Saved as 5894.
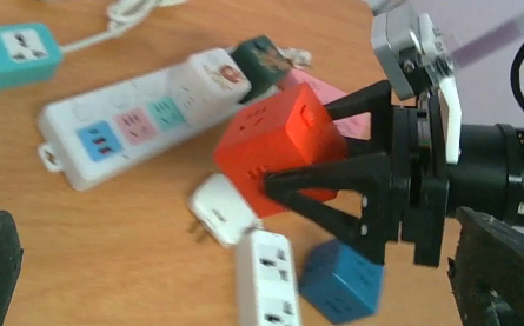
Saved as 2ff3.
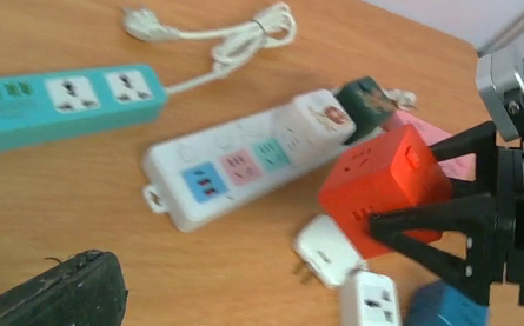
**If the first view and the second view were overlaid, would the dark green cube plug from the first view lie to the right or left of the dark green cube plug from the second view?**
Left

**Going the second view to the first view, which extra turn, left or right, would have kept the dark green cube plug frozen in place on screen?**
Left

